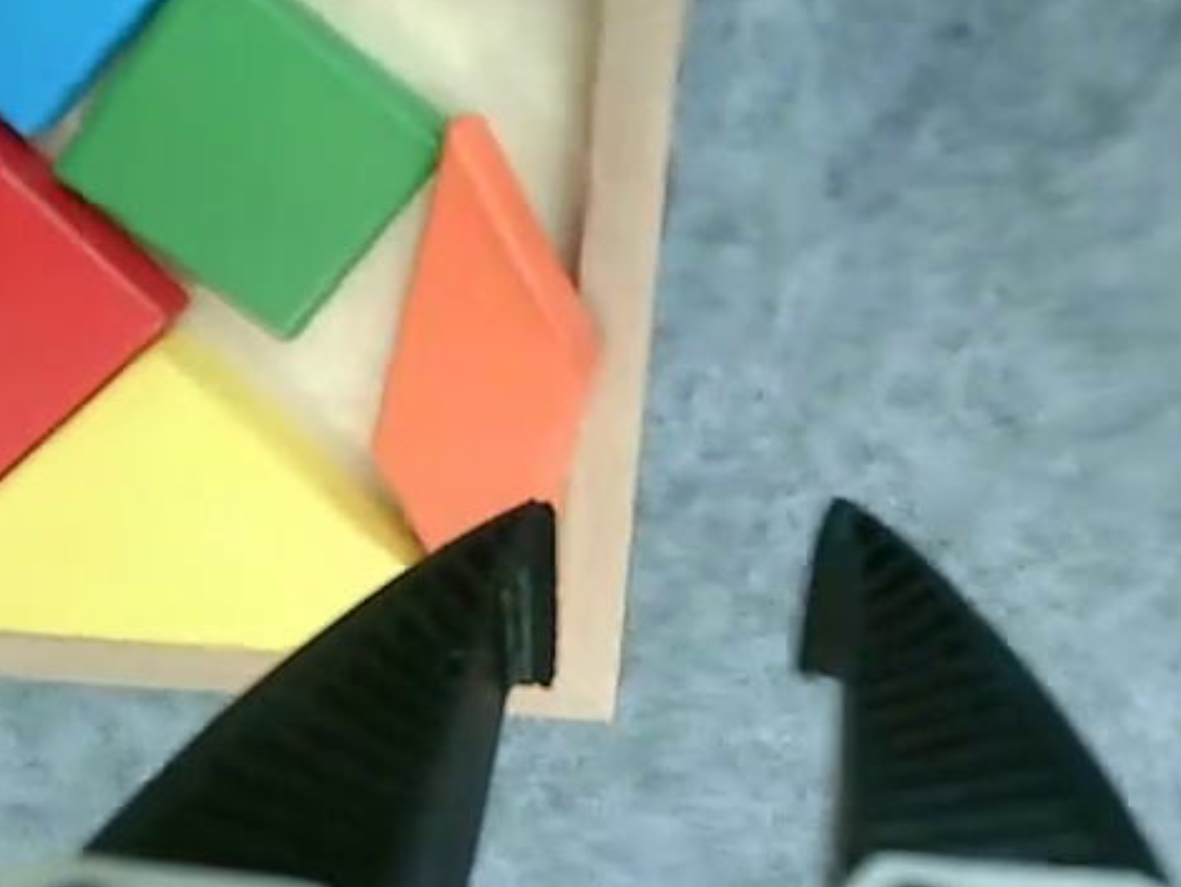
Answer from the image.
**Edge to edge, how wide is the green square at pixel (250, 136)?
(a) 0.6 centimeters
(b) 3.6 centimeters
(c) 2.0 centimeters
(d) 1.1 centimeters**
b

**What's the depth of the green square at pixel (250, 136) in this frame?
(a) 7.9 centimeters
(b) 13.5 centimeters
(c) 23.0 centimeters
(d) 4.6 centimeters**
b

